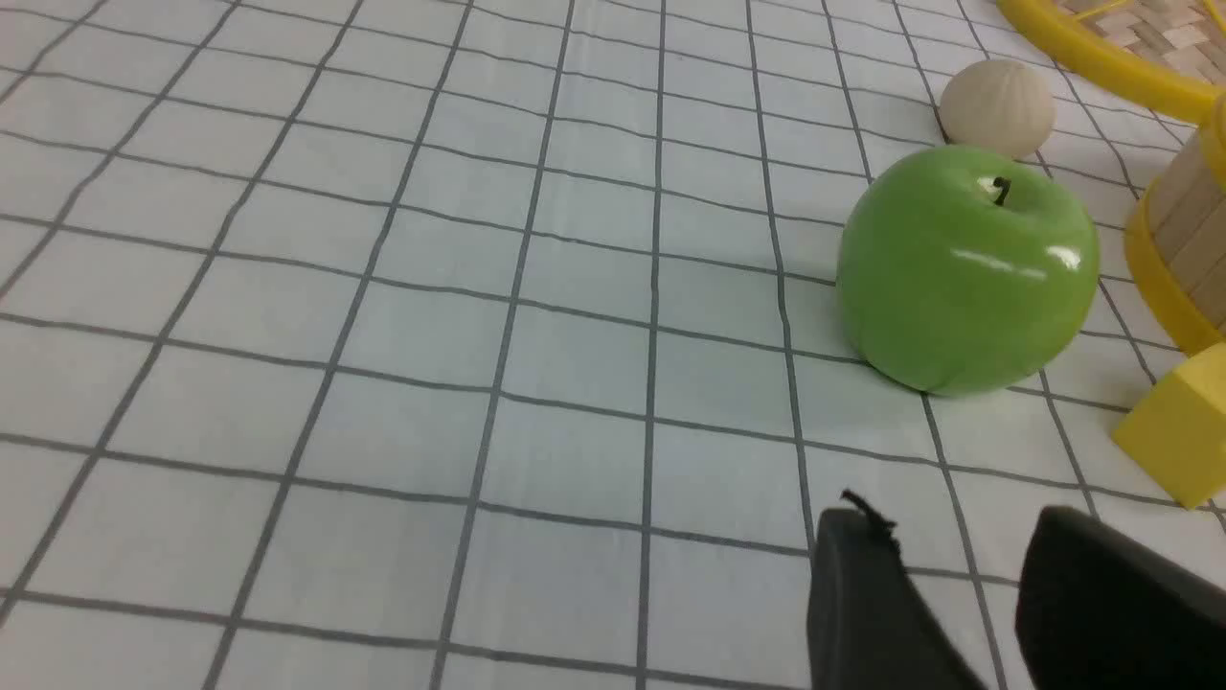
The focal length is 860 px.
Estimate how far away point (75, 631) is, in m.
0.194
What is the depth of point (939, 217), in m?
0.263
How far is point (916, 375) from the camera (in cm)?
28.6
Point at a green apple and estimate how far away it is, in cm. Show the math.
Location: (968, 255)
Edges: (845, 227), (1081, 321)
Apparent size = √((1081 − 845)² + (321 − 227)²) = 254 px
Physical size ≈ 7.8 cm
Depth = focal length × physical size / apparent size = 860 × 7.8 / 254 = 26.4 cm
